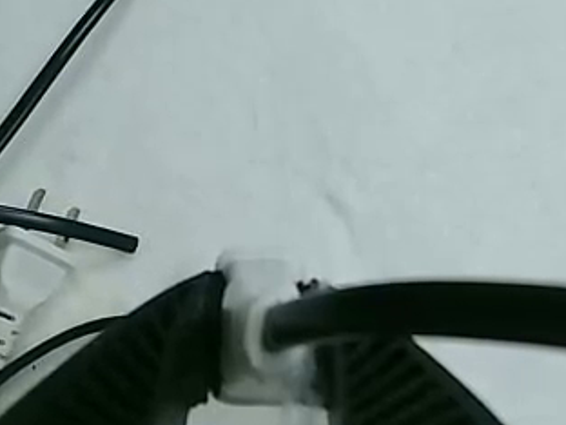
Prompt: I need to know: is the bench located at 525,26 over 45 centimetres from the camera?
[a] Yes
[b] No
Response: b

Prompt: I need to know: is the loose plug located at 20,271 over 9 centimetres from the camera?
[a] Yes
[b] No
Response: a

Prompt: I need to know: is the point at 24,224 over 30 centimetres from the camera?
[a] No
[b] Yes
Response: a

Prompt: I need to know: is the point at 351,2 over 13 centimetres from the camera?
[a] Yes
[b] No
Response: a

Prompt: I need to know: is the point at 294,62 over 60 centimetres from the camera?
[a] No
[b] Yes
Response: a

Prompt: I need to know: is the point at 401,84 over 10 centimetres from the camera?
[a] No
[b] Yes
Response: b

